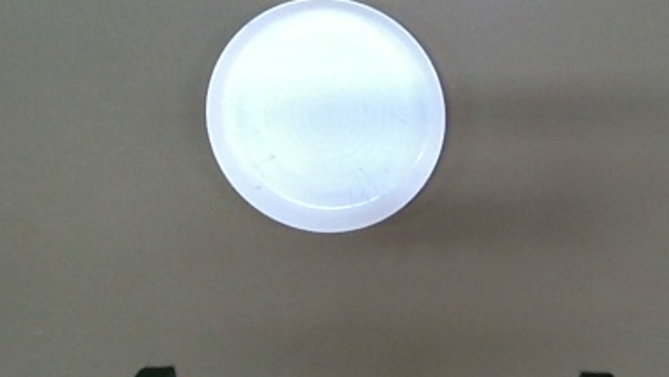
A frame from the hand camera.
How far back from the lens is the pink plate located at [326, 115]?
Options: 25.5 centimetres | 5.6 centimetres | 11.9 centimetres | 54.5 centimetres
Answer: 54.5 centimetres
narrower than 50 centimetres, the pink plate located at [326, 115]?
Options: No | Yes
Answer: Yes
